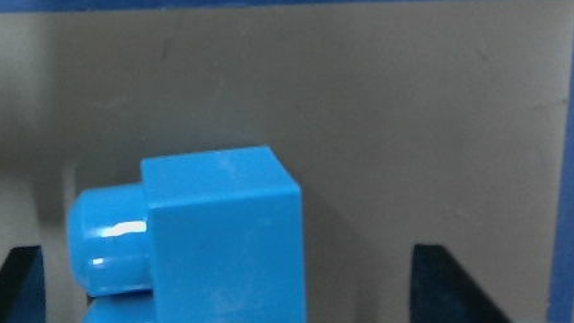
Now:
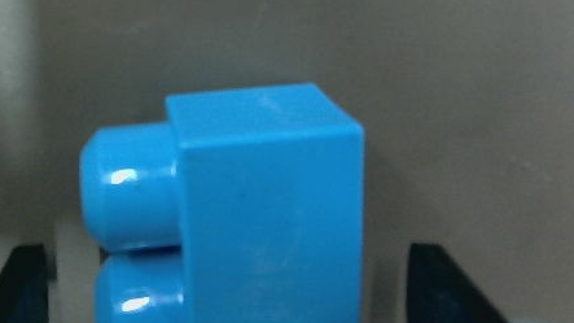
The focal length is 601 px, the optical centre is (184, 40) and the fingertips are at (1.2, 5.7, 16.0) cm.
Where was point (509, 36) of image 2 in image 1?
[436, 102]
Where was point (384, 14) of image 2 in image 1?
[325, 86]
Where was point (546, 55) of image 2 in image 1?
[469, 116]
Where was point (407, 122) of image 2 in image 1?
[350, 176]
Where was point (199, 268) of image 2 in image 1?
[168, 311]
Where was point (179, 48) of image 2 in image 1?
[152, 118]
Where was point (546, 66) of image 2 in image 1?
[469, 126]
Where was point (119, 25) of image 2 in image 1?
[101, 100]
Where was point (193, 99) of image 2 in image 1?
[164, 162]
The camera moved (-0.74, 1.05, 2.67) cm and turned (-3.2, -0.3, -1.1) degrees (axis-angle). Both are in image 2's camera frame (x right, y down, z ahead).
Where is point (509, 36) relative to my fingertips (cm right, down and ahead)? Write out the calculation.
Match in image 1: (436, 102)
Lens distortion: small
Without the rotation = (436, 102) rotated by (3.2, 0.3, 1.1) degrees = (438, 73)
Parallax in x = 438 - 509 = -71 px
Pixels from centre = 438 - 184 = 254 px
Depth = (focal length × move right - pixels from centre × move ahead) / parallax = (601 × (-0.74) - 254 × 2.67) / (-71) = (-444.74 - 678.18) / (-71) = -1122.92 / (-71) = 15.8 cm
Right of the camera = (x - centre x) × depth / focal length = (509 - 184) × 15.8 / 601 = 8.5 cm
Down from the camera = (y - centre y) × depth / focal length = (36 - 40) × 15.8 / 601 = -0.1 cm
From the fingertips = (right, down, depth) - fingertips = (8.5, -0.1, 15.8) - (1.2, 5.7, 16.0) = (7.3, -5.8, -0.2) cm
Would the fingertips close on that exact spot? no
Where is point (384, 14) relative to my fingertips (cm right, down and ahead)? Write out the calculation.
Match in image 1: (325, 86)
Lens distortion: small
Without the rotation = (325, 86) rotated by (3.2, 0.3, 1.1) degrees = (327, 55)
Parallax in x = 327 - 384 = -57 px
Pixels from centre = 327 - 184 = 143 px
Depth = (focal length × move right - pixels from centre × move ahead) / parallax = (601 × (-0.74) - 143 × 2.67) / (-57) = (-444.74 - 381.81) / (-57) = -826.55 / (-57) = 14.5 cm
Right of the camera = (x - centre x) × depth / focal length = (384 - 184) × 14.5 / 601 = 4.8 cm
Down from the camera = (y - centre y) × depth / focal length = (14 - 40) × 14.5 / 601 = -0.6 cm
From the fingertips = (right, down, depth) - fingertips = (4.8, -0.6, 14.5) - (1.2, 5.7, 16.0) = (3.6, -6.3, -1.5) cm
Would the fingertips close on that exact spot? no
